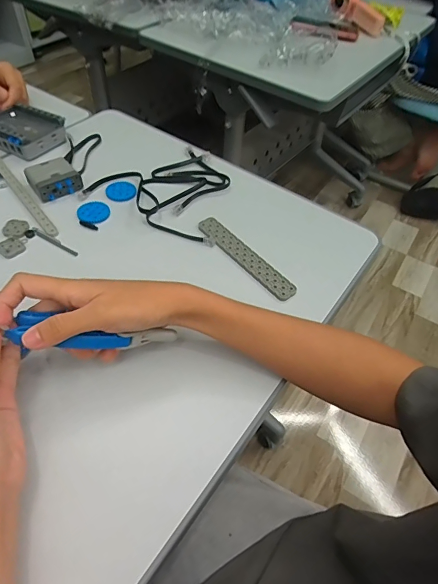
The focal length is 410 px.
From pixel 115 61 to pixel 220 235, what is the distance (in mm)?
1783

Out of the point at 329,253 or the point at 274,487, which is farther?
the point at 329,253

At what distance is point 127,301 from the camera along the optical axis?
317 mm

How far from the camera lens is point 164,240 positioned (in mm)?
491

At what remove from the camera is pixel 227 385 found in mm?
378

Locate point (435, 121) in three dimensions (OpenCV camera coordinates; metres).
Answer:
(0.786, -0.617, 1.459)

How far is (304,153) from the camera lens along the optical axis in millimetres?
1520

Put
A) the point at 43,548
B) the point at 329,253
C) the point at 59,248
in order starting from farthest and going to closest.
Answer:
the point at 329,253 → the point at 59,248 → the point at 43,548

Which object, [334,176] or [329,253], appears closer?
[329,253]

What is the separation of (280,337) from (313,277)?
25.8cm

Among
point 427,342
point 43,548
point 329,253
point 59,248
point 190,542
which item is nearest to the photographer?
point 43,548

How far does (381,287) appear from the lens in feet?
4.122

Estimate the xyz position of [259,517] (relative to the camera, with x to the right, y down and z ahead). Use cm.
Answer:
(4.2, 23.7, 42.6)

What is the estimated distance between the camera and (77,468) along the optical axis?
32.9 cm

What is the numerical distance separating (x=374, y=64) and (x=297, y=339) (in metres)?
0.862

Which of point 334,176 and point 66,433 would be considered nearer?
point 66,433

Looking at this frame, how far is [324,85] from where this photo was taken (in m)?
0.897

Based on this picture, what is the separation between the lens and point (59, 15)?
1.026 m

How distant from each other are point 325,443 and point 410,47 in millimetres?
971

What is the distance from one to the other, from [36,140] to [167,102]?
101.5cm

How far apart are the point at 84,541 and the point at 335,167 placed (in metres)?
1.449

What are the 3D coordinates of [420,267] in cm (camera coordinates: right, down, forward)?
(67.8, -8.1, 135.4)

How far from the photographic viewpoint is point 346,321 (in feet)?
3.834
